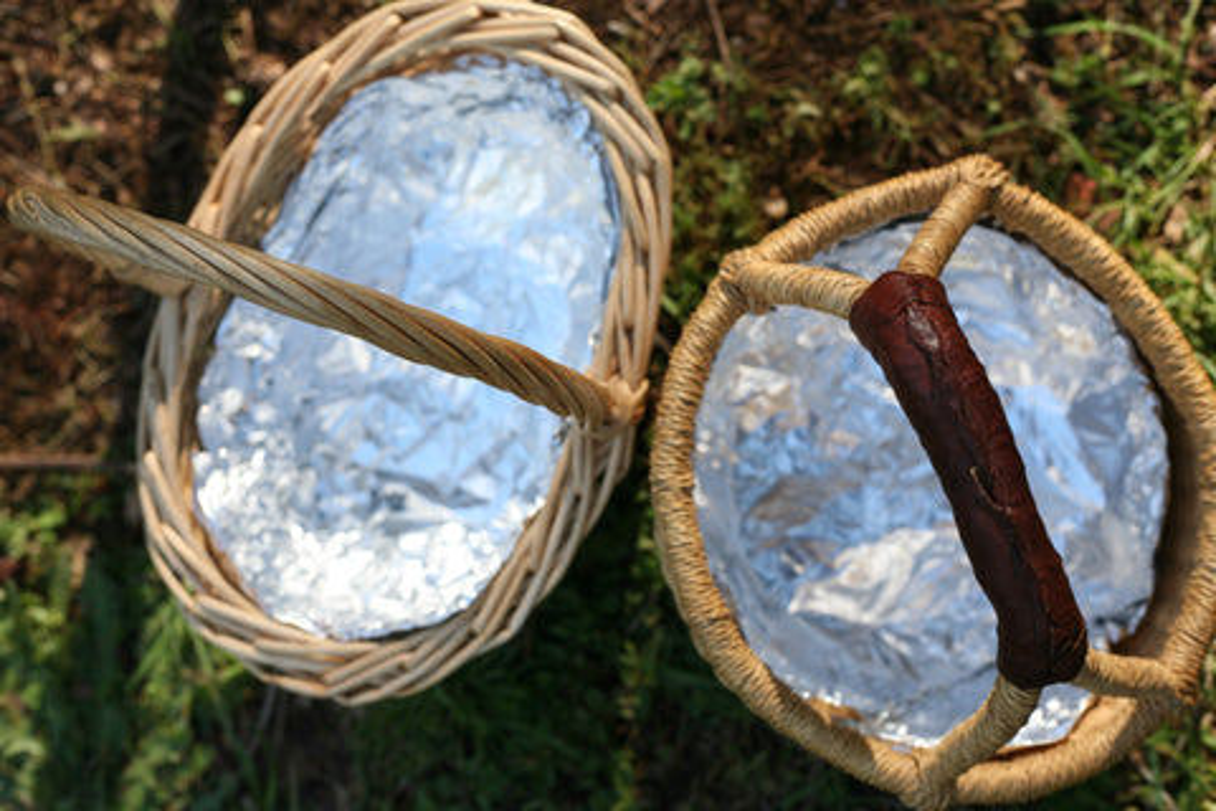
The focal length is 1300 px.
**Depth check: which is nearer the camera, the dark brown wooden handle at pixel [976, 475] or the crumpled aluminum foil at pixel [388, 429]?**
The dark brown wooden handle.

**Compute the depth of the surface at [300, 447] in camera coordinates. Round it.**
67 cm.

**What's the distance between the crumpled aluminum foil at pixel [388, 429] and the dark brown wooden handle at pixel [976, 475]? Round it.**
34 cm.

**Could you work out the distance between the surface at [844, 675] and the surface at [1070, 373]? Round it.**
18 cm.

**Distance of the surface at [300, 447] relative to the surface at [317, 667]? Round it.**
13 cm.

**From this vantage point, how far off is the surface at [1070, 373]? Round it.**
61 cm.

